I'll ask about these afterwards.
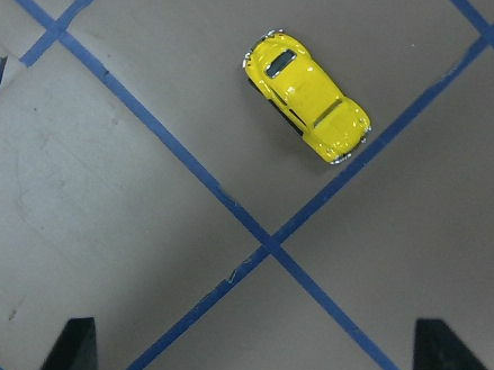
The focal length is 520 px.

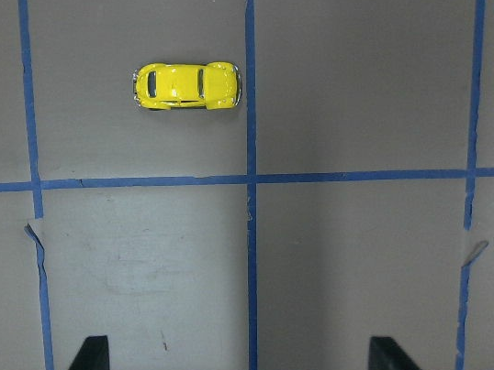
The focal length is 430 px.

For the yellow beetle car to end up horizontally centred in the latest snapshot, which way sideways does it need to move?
Right
